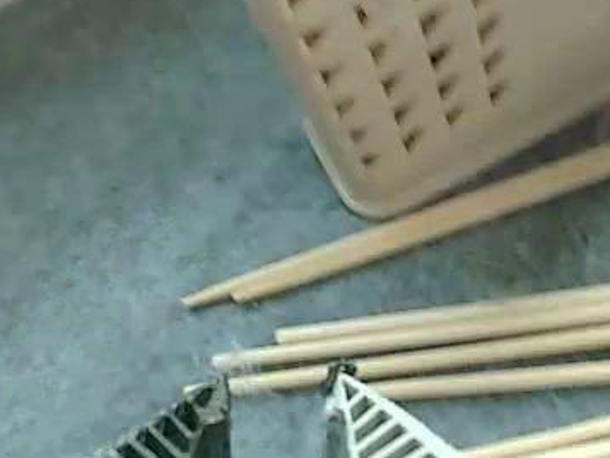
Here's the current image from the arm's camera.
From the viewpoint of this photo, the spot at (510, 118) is 27.2cm away.
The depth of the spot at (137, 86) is 37.9cm.
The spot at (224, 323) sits 29.0cm from the camera.
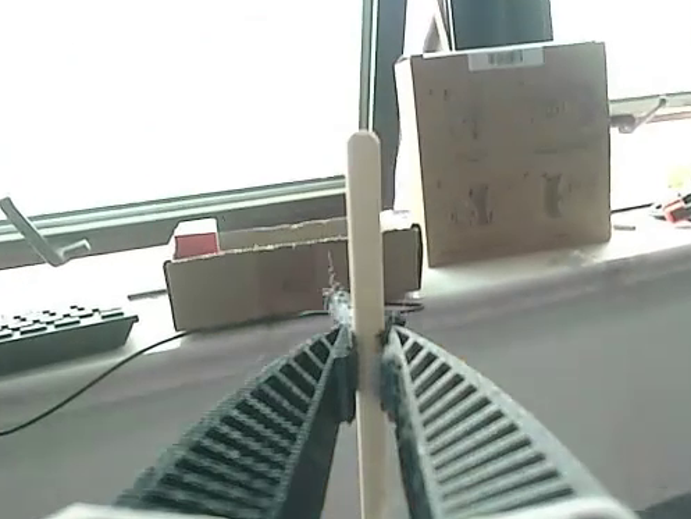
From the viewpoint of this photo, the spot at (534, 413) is 57.1cm away.
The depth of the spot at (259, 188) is 84.6cm.
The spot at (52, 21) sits 70.5cm from the camera.
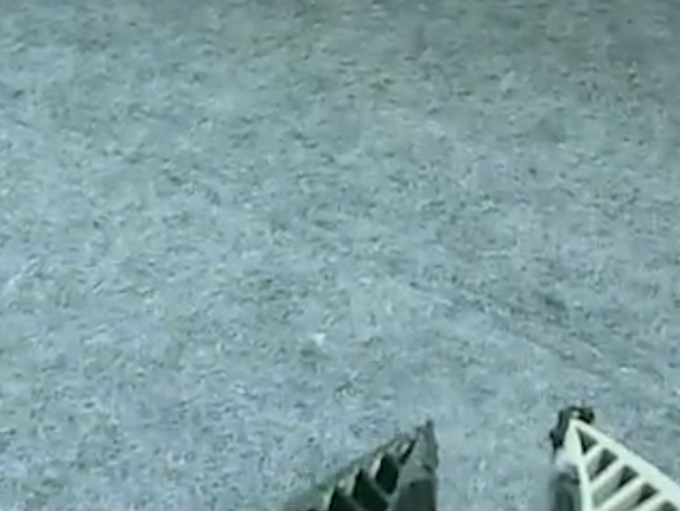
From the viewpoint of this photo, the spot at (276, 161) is 29.5cm away.
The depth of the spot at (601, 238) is 25.2cm.
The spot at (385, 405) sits 22.9cm from the camera.
